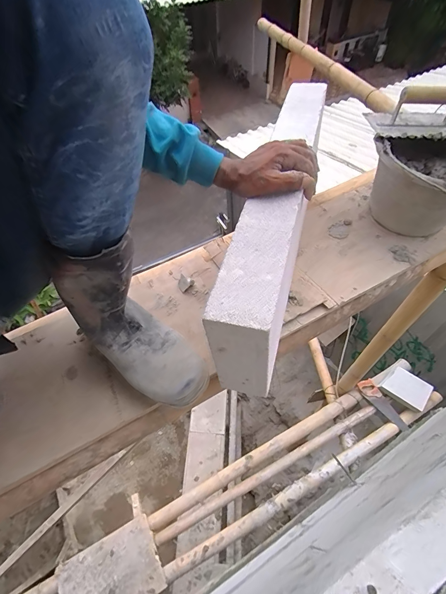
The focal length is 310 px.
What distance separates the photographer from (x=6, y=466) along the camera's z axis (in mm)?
404

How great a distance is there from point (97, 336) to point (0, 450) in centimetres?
19.4

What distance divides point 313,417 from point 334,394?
216 mm

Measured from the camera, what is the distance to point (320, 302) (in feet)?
1.795

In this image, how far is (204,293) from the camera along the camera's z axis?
23.16 inches

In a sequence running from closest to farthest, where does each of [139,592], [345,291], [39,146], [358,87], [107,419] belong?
[39,146]
[107,419]
[345,291]
[358,87]
[139,592]

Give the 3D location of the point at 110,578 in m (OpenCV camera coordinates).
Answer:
(-0.598, 1.492, 1.630)

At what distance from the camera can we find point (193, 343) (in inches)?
20.67

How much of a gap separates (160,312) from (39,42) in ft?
1.449

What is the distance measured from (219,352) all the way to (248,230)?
0.513ft

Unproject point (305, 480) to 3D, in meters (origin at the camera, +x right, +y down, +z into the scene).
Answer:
(0.484, 1.074, 1.801)

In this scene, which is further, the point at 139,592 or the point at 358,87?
the point at 139,592

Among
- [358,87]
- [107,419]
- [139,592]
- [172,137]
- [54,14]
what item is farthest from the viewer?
[139,592]

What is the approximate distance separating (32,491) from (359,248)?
2.276 ft

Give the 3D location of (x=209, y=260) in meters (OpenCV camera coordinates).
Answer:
(-0.028, -0.074, 0.629)

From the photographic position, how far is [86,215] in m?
0.264

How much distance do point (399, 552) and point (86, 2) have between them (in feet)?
2.212

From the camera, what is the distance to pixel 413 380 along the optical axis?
1.952 metres

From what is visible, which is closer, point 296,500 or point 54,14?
point 54,14

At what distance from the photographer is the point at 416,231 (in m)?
0.625

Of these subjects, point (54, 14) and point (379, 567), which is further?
point (379, 567)

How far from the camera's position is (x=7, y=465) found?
0.405 meters

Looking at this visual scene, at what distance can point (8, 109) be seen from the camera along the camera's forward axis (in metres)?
0.178
